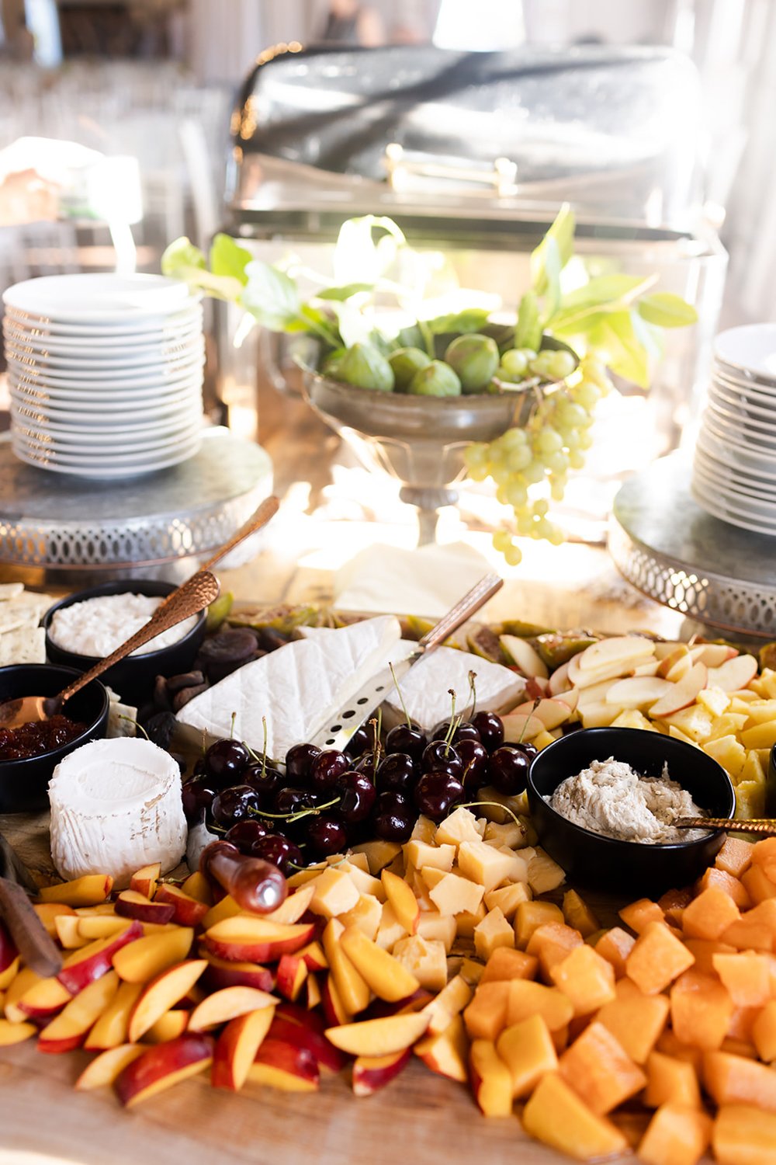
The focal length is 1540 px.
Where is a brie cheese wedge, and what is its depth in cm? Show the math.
Position in the image: (295, 687)
Endpoints: (190, 734), (399, 634)
Span in the image = sqrt((399 - 190)**2 + (734 - 634)**2) = 232 px
Real span ~ 14.2 cm
Depth = focal length * real span / span in the image = 1540 * 14.2 / 232 = 94.3 cm
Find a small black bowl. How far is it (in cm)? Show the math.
Position in the image: (612, 852)
Endpoints: (528, 794), (724, 833)
Span in the image = sqrt((724 - 528)**2 + (833 - 794)**2) = 200 px
Real span ~ 10.7 cm
Depth = focal length * real span / span in the image = 1540 * 10.7 / 200 = 82.4 cm
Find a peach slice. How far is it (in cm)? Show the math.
Position in the image: (256, 938)
Endpoints: (205, 940), (312, 936)
Span in the image = sqrt((312 - 205)**2 + (940 - 936)**2) = 107 px
Real span ~ 5.2 cm
Depth = focal length * real span / span in the image = 1540 * 5.2 / 107 = 74.8 cm
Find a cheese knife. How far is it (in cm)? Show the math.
Position in the image: (401, 668)
Endpoints: (318, 747), (497, 577)
Span in the image = sqrt((497 - 318)**2 + (747 - 577)**2) = 247 px
Real span ~ 15.2 cm
Depth = focal length * real span / span in the image = 1540 * 15.2 / 247 = 94.8 cm
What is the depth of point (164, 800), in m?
0.820
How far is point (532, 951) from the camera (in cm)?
77.0
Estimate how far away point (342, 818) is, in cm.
84.1
